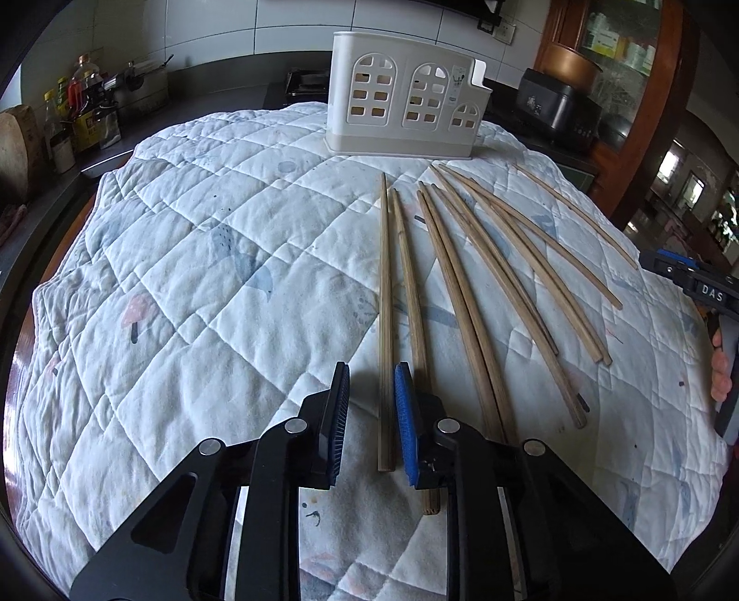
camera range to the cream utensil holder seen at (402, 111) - 10 in
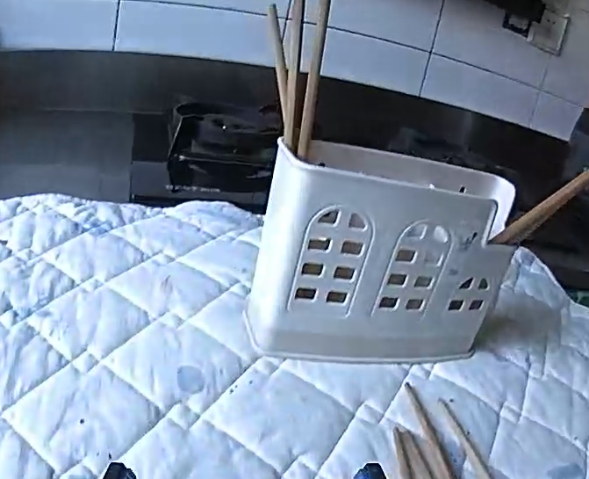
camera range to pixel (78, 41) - 38 in
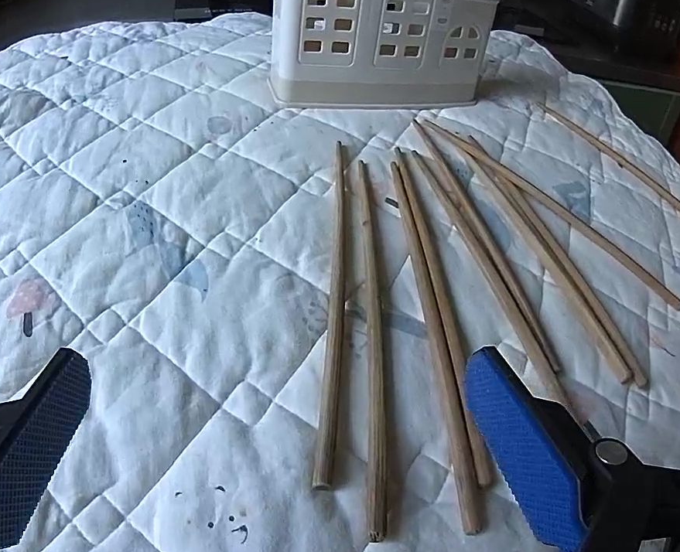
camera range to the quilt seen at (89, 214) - 10 in
